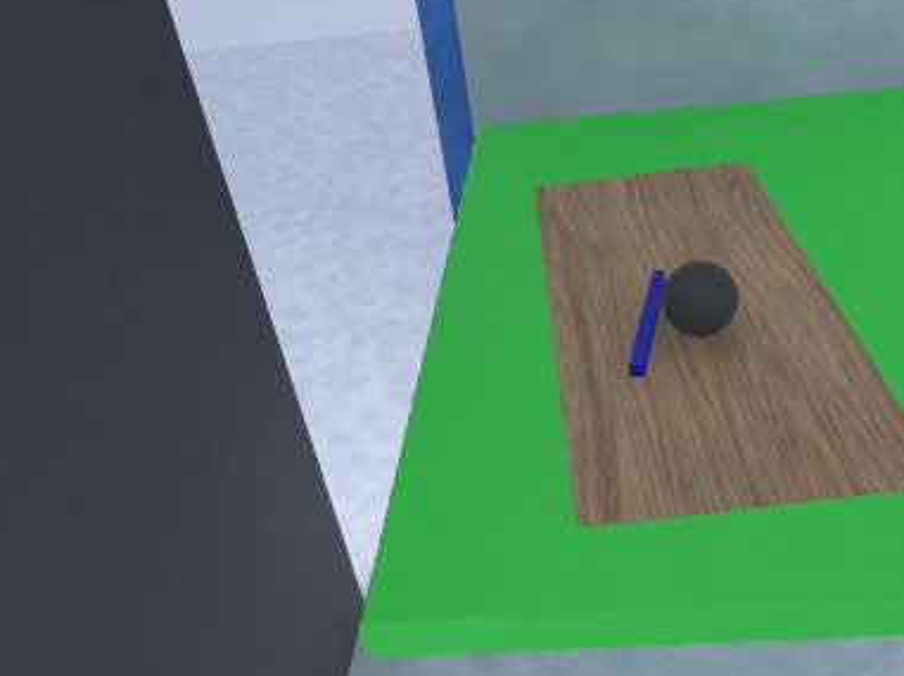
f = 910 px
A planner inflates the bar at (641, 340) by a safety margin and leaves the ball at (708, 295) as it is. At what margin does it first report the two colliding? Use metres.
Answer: 0.010
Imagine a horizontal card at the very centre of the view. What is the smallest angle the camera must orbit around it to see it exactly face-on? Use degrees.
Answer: 58
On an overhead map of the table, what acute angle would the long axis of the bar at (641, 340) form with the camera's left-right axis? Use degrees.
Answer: 73
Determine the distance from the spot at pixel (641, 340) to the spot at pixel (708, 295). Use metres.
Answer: 0.059
